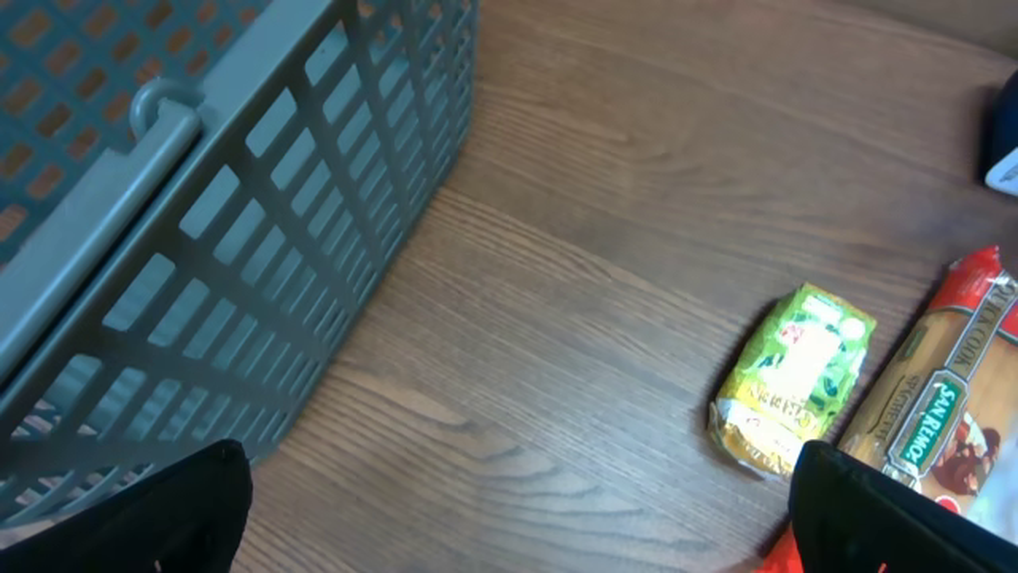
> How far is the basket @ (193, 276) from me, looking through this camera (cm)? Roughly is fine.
Its depth is about 19 centimetres.
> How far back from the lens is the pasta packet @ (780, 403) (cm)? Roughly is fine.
Around 34 centimetres.
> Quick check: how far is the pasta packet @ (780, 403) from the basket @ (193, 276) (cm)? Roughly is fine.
It's about 35 centimetres.
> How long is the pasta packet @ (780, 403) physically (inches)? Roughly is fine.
About 5 inches.
